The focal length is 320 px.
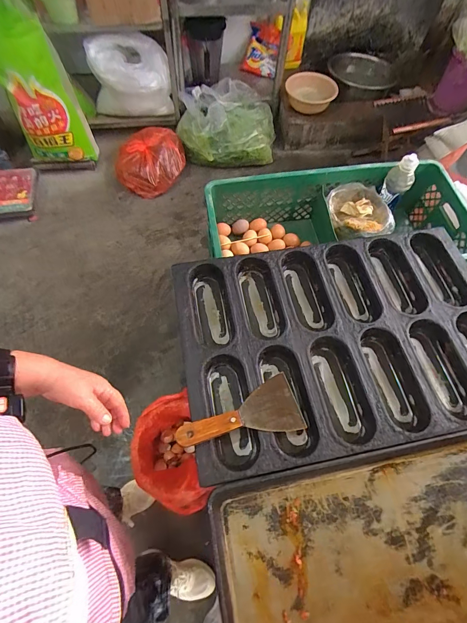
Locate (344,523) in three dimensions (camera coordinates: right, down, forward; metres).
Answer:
(0.165, 0.315, 0.478)

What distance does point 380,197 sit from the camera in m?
0.91

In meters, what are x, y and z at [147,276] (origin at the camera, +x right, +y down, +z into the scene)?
(-0.405, -0.164, 1.513)

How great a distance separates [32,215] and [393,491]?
1742mm

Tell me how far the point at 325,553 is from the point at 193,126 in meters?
1.77

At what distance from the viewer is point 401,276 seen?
0.68 m

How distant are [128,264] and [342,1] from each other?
7.012ft

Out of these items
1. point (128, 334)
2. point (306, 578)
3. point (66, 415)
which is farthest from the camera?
point (128, 334)

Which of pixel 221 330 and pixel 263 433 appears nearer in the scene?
pixel 263 433

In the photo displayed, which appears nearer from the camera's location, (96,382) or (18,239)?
(96,382)

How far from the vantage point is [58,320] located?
4.594 ft

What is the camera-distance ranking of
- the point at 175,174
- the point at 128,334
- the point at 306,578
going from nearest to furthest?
1. the point at 306,578
2. the point at 128,334
3. the point at 175,174

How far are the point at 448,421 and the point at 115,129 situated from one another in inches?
79.62

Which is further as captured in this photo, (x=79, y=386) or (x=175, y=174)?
(x=175, y=174)

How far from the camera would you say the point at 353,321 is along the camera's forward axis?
0.59 metres

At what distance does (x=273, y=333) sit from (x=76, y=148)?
148.4 centimetres

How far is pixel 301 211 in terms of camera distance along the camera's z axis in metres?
0.97

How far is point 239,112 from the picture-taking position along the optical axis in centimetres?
175.5

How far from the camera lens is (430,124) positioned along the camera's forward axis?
5.758 ft

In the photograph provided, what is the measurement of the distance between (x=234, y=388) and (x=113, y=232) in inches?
51.88

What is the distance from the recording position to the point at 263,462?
48.0 centimetres

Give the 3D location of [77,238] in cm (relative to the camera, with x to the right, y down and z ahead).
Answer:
(-77.9, -36.5, 160.6)

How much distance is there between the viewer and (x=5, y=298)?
55.93 inches
